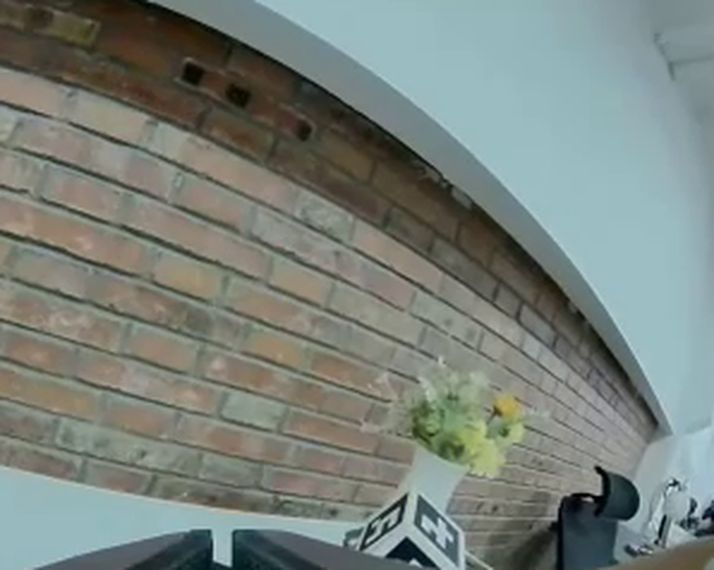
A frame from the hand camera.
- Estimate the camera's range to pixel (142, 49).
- 43.6 centimeters
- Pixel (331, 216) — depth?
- 63.0 centimeters
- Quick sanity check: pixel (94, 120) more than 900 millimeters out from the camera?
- nope
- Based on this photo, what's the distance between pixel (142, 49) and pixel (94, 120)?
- 13.5 centimeters
